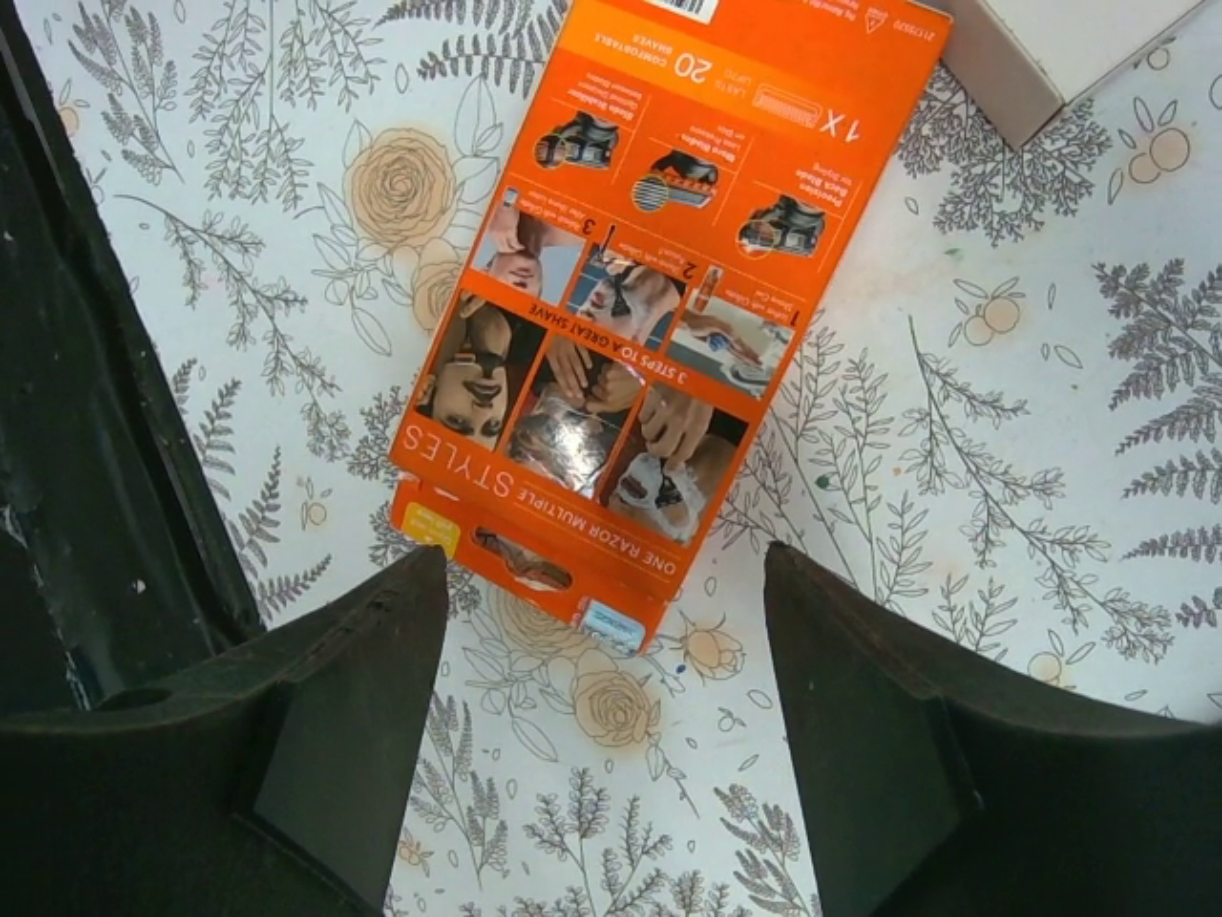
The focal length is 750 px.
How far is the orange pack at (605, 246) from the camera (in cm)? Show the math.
Actual size ≈ 9.7 cm
Edges: (497, 195), (800, 340)
Apparent size = √((800 − 497)² + (340 − 195)²) = 336 px
Distance = focal length × actual size / apparent size = 750 × 9.7 / 336 = 21.7 cm
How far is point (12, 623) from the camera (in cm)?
29.9
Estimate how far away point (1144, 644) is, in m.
0.215
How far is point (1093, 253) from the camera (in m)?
0.209
